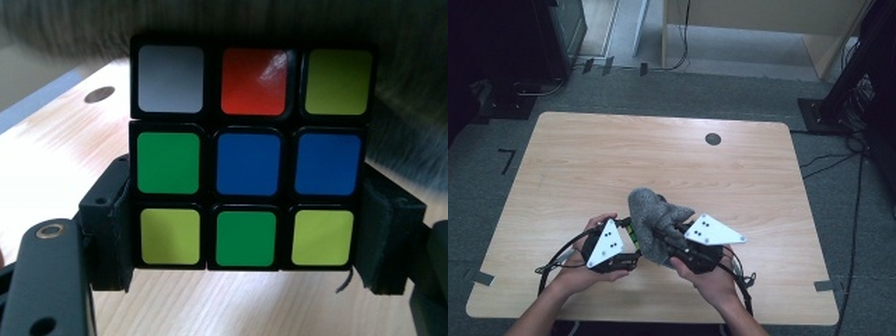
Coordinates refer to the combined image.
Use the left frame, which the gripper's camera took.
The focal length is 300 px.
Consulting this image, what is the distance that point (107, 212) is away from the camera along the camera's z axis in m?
0.071

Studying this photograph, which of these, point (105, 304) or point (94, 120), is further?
point (94, 120)

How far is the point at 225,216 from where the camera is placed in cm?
8.5

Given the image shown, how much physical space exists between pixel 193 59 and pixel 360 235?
0.218ft

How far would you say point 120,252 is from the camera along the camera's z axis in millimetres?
76

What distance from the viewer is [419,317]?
71mm

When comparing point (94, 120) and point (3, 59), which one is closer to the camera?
point (94, 120)

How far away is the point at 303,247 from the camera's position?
8.8 cm

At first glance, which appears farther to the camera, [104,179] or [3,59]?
[3,59]

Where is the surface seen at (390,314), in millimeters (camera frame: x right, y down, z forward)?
(86, 76, 163)

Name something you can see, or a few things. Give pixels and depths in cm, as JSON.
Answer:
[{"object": "puzzle cube", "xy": [248, 159], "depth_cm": 8.3}]

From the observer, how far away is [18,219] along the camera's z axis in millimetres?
270

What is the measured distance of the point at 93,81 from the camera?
0.495 m

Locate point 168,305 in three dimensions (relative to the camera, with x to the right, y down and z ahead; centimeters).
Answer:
(-3.4, 8.5, 18.5)

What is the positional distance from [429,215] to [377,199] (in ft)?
0.504

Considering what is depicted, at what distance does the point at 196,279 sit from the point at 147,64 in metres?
0.155

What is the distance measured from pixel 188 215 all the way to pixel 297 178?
0.032 m

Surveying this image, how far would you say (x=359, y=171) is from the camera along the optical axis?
0.085 metres
